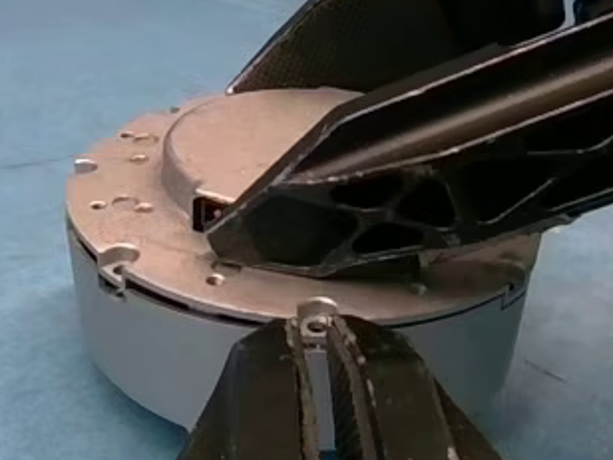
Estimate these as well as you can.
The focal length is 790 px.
(1) Of point (x=58, y=413) and point (x=253, y=271), which one is farther from the camera?
Solution: Point (x=58, y=413).
(2) Which of point (x=90, y=68) and the housing at pixel (x=204, y=355) is at the greater distance from the camera?
Solution: Point (x=90, y=68).
(3) how far is it point (x=253, y=271) to point (x=98, y=421)
I need it in cm. A rough figure will do.
Solution: 5 cm.
(4) Give me the range from the camera to point (x=273, y=277). I need it in cm. A rough figure will do.
Solution: 12 cm.
(5) Point (x=303, y=72) is how far from point (x=273, y=277)? I need it in cm. A rough figure will do.
Solution: 6 cm.
